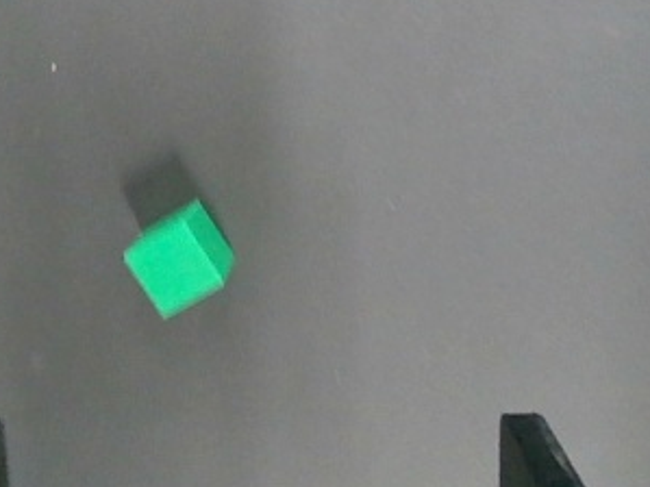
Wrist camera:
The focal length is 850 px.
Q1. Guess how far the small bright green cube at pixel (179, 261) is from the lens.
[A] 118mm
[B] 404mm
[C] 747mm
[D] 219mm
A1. B

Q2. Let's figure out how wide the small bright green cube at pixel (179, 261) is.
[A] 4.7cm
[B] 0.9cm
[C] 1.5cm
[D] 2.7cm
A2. A

